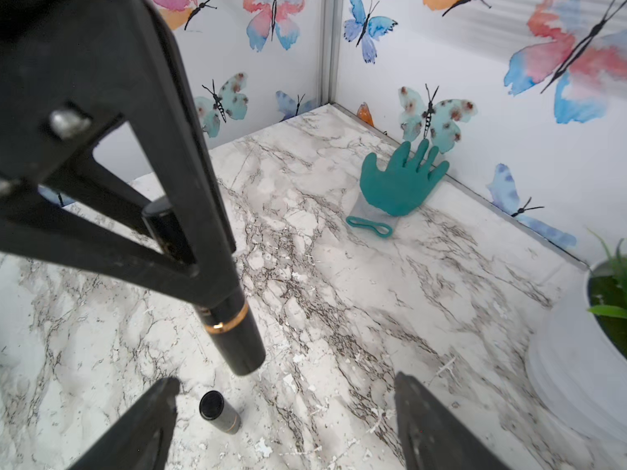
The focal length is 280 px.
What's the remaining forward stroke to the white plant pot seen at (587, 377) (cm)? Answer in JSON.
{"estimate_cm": 8.0}

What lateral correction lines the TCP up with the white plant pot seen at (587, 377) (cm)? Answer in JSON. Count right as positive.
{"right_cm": 23.0}

